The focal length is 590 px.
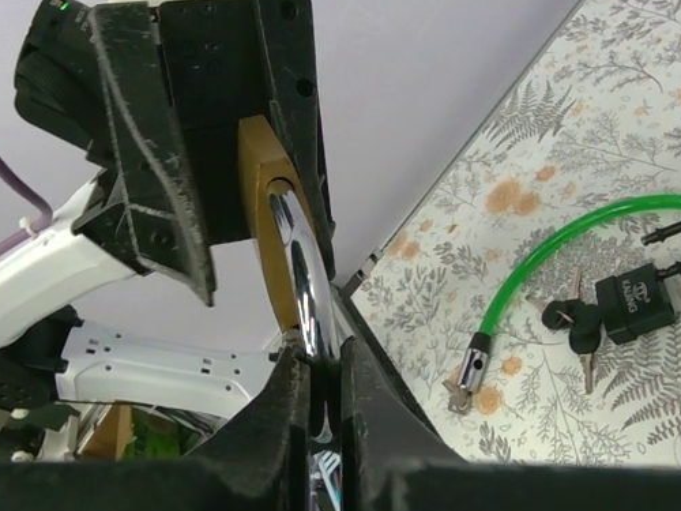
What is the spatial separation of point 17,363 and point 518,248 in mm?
487

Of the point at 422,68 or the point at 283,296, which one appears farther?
the point at 422,68

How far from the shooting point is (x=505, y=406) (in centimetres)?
53.5

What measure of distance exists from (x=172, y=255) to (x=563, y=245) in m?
0.45

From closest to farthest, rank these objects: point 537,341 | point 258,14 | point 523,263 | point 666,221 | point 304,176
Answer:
point 304,176 < point 258,14 < point 666,221 < point 537,341 < point 523,263

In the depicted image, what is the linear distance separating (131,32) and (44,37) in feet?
0.32

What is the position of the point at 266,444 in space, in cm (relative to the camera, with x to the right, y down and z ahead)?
(-1.0, 2.6, 7.9)

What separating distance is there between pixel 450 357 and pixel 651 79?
1.130 ft

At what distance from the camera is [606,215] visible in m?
0.55

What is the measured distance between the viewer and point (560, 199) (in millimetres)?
609

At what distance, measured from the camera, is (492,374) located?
0.56 m

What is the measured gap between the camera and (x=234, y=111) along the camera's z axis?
0.25 meters

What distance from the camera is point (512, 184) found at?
67.6 cm

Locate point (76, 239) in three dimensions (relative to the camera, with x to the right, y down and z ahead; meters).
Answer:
(-0.172, -0.010, 0.380)

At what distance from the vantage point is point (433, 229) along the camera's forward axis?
750mm

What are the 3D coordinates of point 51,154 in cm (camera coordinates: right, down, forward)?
(-34.8, -12.1, 70.5)

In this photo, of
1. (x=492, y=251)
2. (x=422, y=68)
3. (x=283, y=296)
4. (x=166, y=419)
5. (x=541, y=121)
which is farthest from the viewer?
(x=166, y=419)

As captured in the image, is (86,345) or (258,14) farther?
(86,345)

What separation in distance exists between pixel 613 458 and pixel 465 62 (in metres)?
0.57

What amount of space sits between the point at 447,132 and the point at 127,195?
688 mm

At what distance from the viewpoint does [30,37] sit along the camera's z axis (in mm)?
285

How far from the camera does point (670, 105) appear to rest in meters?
0.56
